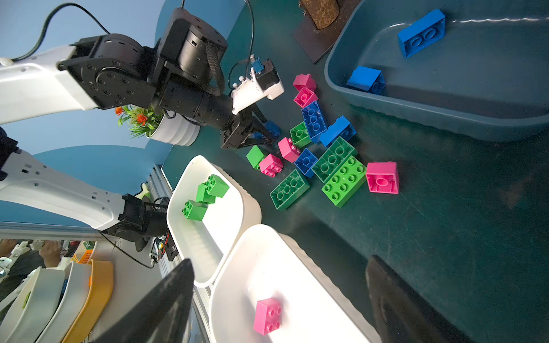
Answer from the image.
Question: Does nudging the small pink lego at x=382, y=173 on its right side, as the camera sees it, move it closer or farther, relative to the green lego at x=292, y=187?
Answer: closer

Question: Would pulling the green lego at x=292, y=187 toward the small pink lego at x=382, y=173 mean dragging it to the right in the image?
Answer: yes

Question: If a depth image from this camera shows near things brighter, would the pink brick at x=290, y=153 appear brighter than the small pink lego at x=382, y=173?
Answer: no

